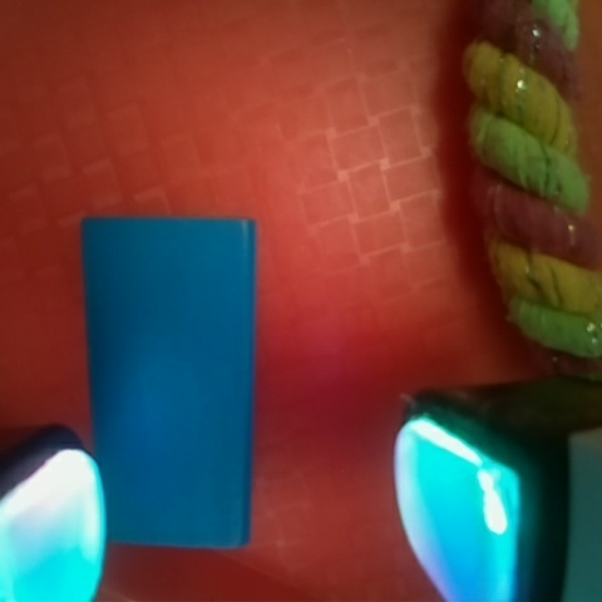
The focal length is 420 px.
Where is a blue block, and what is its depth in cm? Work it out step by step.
Position in the image: (171, 375)
Edges: (90, 383), (253, 383)
Size in the image = 253 - 90 = 163 px
Actual size: about 3.0 cm
Distance = focal length * actual size / size in the image = 420 * 3.0 / 163 = 7.7 cm
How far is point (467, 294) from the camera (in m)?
0.082
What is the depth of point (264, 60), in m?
0.076
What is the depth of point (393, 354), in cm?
8.4
